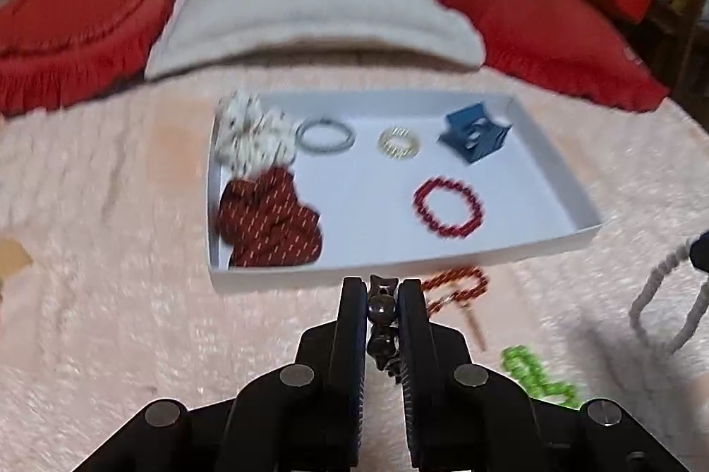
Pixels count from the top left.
the blue clip how wide 2.5 in
Range to the blue clip? 17.2 in
Camera-wise, the white pillow or the white tray, which is closer? the white tray
